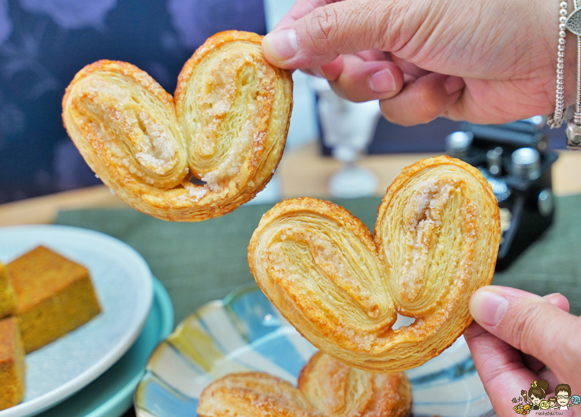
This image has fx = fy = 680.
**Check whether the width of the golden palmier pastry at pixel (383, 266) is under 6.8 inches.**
yes

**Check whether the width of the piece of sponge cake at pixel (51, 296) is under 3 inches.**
yes

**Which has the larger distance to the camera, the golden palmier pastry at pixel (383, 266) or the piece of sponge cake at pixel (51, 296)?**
piece of sponge cake

